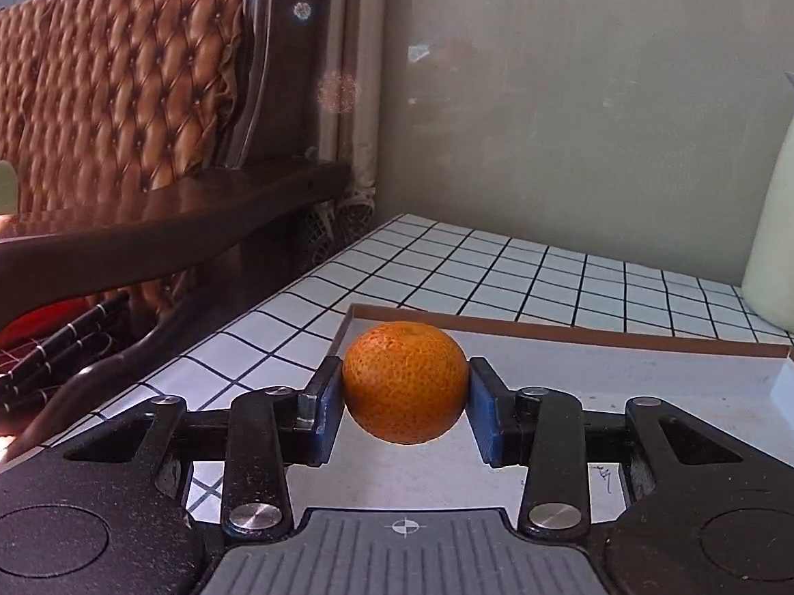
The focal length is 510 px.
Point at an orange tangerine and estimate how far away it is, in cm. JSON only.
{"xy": [405, 383], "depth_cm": 12.4}
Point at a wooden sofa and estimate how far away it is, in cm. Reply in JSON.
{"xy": [100, 103], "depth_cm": 59.0}
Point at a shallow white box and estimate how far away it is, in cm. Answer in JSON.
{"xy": [680, 376], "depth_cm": 31.2}
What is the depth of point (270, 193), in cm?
48.6
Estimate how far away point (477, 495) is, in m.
0.235
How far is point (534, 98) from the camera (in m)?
0.598
